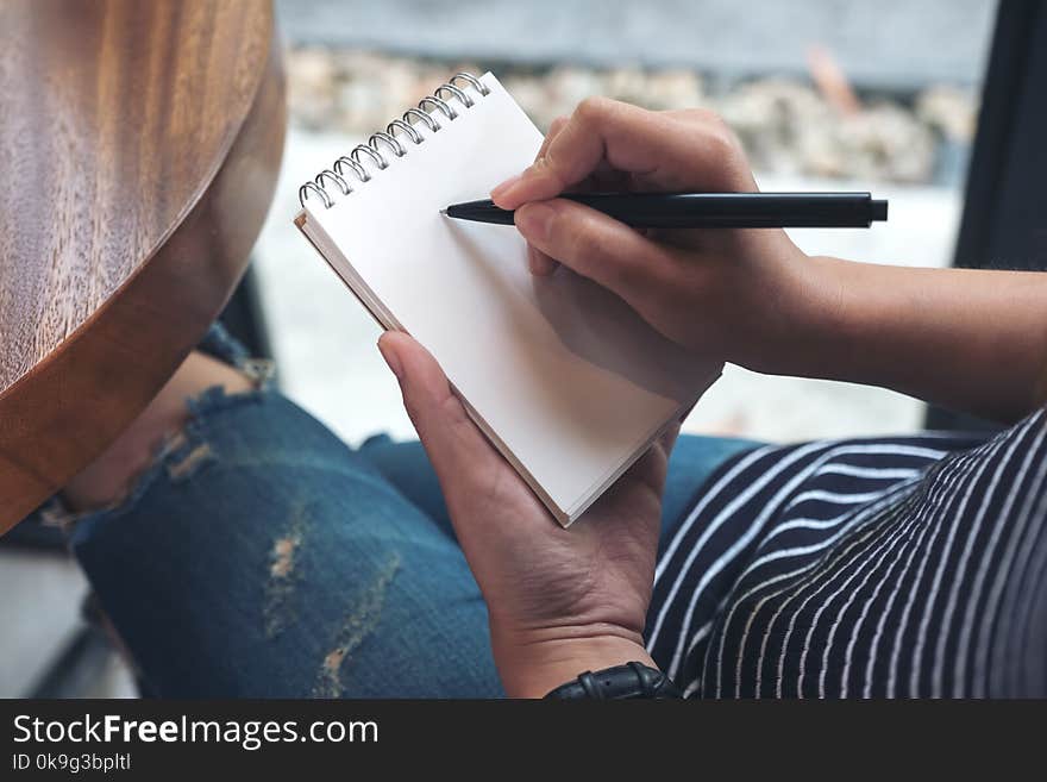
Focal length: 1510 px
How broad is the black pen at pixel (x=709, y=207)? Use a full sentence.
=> A gripper closing on the black pen at pixel (x=709, y=207) needs an opening of about 1.0 cm.
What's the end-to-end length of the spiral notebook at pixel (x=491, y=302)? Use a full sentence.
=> The maximum extent of the spiral notebook at pixel (x=491, y=302) is roughly 14.5 cm.
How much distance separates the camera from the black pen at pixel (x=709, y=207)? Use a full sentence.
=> From where the picture was taken, the black pen at pixel (x=709, y=207) is about 47.4 cm away.
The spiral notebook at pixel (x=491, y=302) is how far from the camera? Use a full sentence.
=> Along the camera's viewing axis, the spiral notebook at pixel (x=491, y=302) is 52.5 cm out.
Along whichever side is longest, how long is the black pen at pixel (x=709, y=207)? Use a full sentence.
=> Measured end to end, the black pen at pixel (x=709, y=207) is approximately 13.8 cm.
